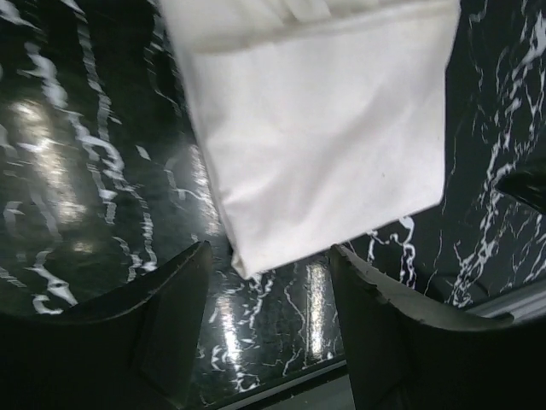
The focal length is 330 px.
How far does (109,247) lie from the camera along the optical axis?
9.86 inches

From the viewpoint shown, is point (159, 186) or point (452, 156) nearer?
point (159, 186)

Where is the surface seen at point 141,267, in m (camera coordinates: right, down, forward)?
(-0.107, 0.048, 0.267)

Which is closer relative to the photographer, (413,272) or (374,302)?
(374,302)

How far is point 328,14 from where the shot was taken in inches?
9.02

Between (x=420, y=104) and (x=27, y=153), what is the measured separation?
0.29 metres

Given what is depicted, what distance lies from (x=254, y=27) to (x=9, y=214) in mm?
203

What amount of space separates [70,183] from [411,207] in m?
0.28

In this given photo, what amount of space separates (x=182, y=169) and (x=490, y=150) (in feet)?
1.09

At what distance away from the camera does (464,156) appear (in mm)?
353

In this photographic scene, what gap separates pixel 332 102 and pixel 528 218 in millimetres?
373

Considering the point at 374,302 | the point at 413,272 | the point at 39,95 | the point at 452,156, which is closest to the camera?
the point at 374,302

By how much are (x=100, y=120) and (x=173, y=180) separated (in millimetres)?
63

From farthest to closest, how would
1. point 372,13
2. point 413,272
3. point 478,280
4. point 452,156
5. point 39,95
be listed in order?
point 478,280 > point 413,272 > point 452,156 > point 372,13 > point 39,95

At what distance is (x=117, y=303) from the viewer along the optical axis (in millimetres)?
76

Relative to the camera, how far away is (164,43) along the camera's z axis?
20.9cm

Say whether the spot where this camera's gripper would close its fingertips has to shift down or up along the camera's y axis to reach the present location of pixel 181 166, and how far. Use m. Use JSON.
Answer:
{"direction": "up", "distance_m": 0.050}

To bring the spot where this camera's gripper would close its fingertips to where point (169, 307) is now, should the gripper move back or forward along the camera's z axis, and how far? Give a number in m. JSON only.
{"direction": "back", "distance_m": 0.060}

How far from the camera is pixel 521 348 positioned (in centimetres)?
4.2

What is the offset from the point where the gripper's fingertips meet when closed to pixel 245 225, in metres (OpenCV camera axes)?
(-0.021, -0.006, 0.108)

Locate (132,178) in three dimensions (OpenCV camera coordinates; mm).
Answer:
(-101, -21, 236)

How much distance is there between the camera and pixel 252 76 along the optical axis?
216 millimetres

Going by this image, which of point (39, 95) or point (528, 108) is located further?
point (528, 108)

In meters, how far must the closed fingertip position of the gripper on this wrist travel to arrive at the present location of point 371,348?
0.07

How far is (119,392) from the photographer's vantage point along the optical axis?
0.07 metres

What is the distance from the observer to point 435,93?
28.4 centimetres

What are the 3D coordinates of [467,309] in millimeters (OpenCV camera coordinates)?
(287, 151, 490)
